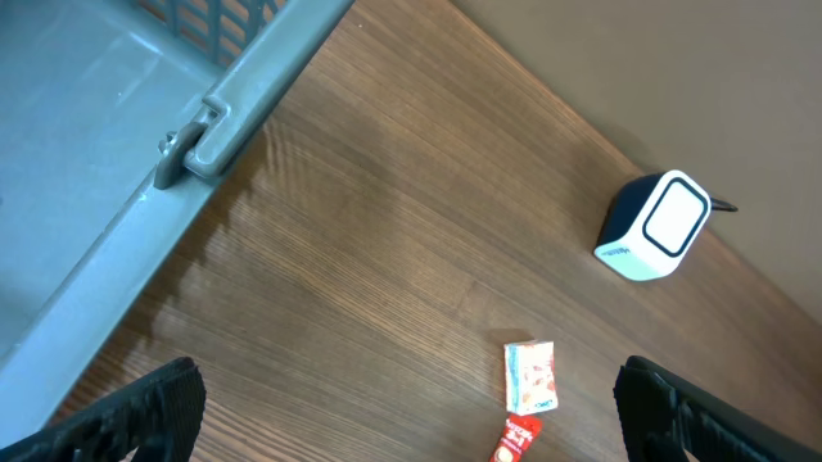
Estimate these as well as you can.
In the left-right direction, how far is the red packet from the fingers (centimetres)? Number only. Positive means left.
-12.0
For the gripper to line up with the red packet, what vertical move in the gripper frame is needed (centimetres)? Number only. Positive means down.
31.4
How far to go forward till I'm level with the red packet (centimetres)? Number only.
24.1
